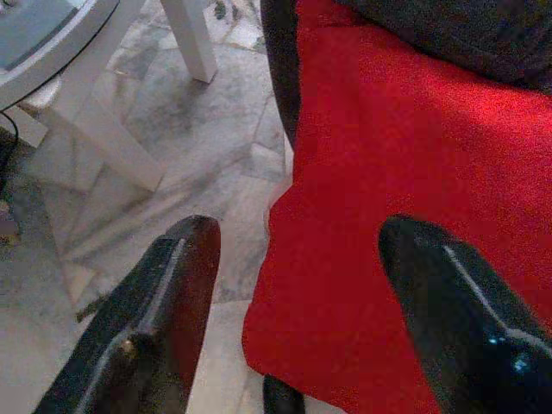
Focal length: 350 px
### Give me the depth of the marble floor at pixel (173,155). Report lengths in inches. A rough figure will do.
30 inches

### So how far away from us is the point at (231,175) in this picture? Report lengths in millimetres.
743 millimetres

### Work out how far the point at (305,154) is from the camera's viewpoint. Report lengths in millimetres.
286 millimetres

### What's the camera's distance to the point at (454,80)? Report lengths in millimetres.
219 millimetres

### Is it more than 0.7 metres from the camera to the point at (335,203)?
No

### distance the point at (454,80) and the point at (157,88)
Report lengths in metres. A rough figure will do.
0.74 metres

